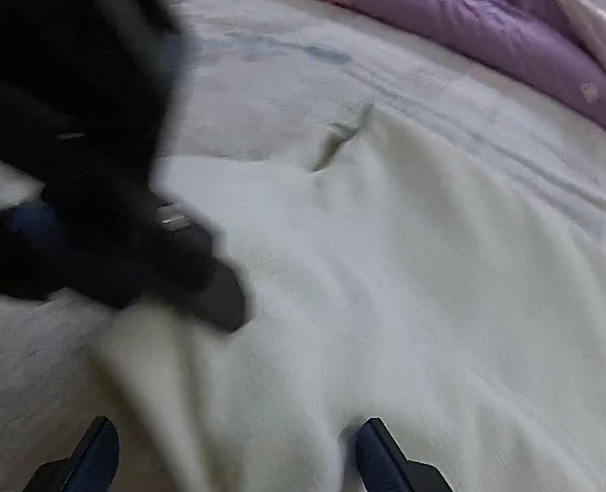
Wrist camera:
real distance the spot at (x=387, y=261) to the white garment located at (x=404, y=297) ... 2.6cm
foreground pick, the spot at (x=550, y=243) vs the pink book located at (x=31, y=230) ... can't see any pink book
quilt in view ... yes
